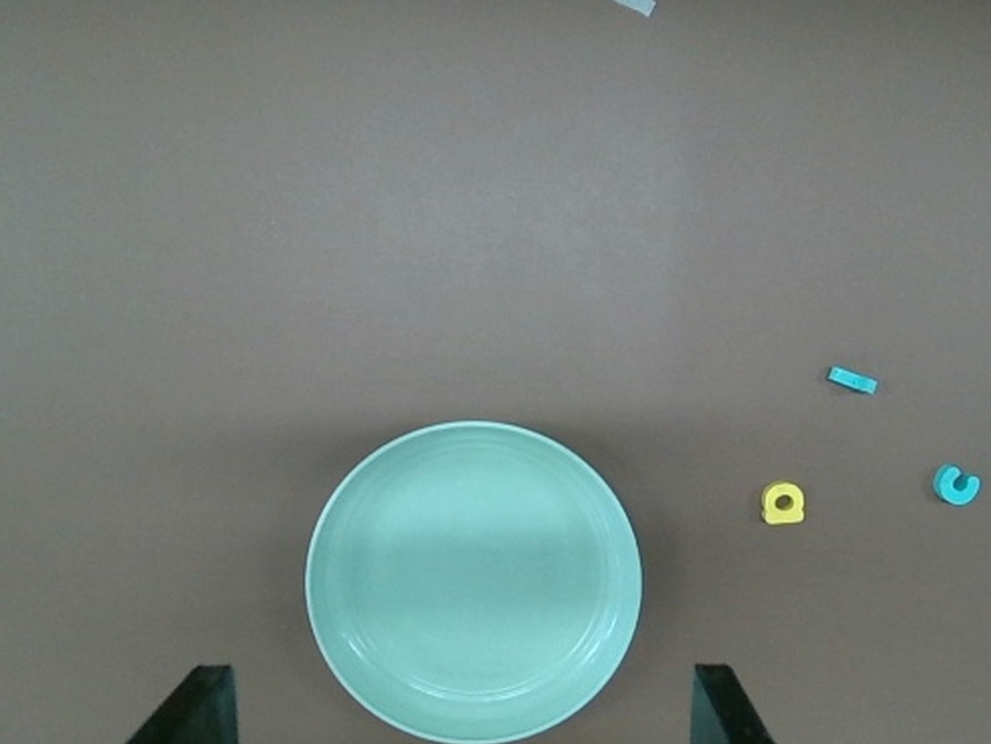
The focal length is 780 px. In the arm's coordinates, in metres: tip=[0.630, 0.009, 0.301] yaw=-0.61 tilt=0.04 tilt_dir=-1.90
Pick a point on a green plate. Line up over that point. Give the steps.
Green plate: at (475, 569)
Spot straight below the gripper: (492, 435)
Gap right in the image ~ -0.012 m
Gap up in the image ~ -0.085 m
Image right, in the arm's axes = (cos(yaw), sin(yaw)) = (cos(-0.61), sin(-0.61)) = (0.820, -0.573)
Image up, in the arm's axes = (-sin(yaw), cos(yaw)) = (0.573, 0.820)
Move = gap right * image right + gap up * image up = -0.012 * (0.820, -0.573) + (-0.085) * (0.573, 0.820) = (-0.059, -0.063) m
Target = tip + move = (0.630, 0.009) + (-0.059, -0.063) = (0.571, -0.054) m
Length of the move = sqrt((-0.059)**2 + (-0.063)**2) = 0.086 m
Already lined up (within 0.02 m)? 0.086 >= 0.02, so no
